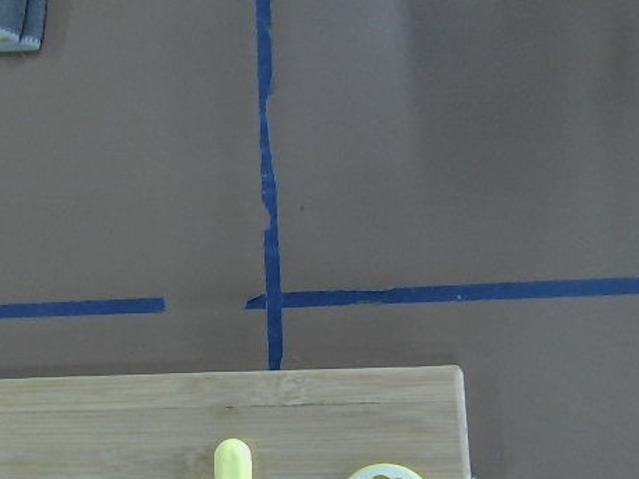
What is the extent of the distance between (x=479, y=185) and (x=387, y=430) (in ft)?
0.511

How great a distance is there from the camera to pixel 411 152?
39.9 cm

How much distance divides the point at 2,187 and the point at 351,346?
0.264m

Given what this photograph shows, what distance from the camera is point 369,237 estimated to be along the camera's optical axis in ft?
1.310

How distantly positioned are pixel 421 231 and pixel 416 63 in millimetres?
105

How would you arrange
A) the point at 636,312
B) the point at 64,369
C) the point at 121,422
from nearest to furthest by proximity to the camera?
1. the point at 636,312
2. the point at 121,422
3. the point at 64,369

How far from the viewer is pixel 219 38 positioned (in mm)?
422

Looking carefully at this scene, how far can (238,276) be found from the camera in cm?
41.0

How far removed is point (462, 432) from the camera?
369 millimetres

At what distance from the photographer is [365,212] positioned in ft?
1.314

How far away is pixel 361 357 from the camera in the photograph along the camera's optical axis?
0.395 m

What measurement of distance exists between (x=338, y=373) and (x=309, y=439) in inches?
1.66

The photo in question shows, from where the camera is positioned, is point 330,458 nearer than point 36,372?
Yes

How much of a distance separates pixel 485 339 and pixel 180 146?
228 mm

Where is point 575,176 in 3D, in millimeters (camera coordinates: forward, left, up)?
(383, -151, 37)

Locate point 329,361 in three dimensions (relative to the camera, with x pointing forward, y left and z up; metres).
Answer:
(0.398, -0.006, -0.076)

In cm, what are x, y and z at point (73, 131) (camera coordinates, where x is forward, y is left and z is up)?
(43.4, 16.8, 7.3)

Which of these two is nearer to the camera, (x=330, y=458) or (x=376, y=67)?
(x=330, y=458)

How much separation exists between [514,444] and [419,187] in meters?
0.163

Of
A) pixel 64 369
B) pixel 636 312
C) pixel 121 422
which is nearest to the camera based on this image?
pixel 636 312

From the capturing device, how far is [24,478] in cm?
40.5

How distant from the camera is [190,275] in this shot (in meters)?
0.415

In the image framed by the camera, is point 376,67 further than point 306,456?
Yes
